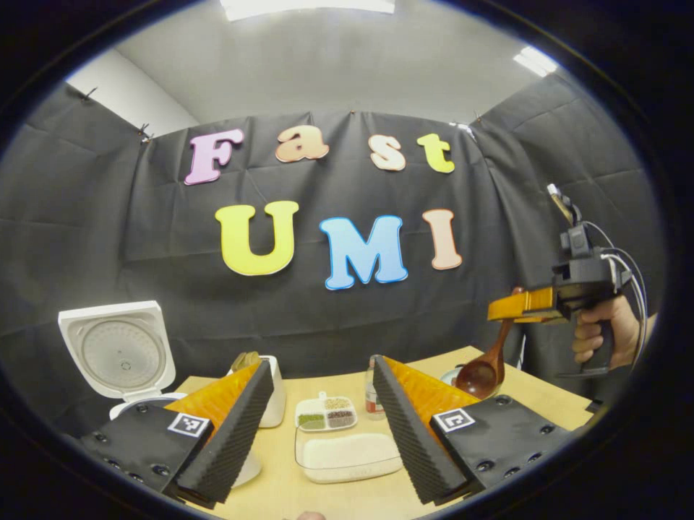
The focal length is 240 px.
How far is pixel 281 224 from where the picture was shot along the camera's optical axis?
0.910 m

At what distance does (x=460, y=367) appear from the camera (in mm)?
694

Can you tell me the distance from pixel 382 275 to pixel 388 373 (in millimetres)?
861

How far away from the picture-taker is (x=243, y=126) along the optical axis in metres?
0.903

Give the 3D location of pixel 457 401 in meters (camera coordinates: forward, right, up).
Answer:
(0.082, 0.057, -0.075)

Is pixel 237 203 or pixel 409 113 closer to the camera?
pixel 237 203

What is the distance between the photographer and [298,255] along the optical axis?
0.916 m

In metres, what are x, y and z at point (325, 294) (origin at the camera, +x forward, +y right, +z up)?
(0.925, -0.085, -0.159)

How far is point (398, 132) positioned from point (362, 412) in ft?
4.640

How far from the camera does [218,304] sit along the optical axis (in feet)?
2.716

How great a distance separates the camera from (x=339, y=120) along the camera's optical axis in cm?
100.6

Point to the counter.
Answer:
(547, 401)

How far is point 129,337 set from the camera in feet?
0.968

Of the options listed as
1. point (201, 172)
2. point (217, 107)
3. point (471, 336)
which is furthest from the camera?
point (217, 107)

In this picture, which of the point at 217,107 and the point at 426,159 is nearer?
the point at 426,159

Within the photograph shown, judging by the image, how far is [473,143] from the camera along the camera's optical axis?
0.927 metres

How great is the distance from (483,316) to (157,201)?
5.702 feet

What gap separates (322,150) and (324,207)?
0.336m
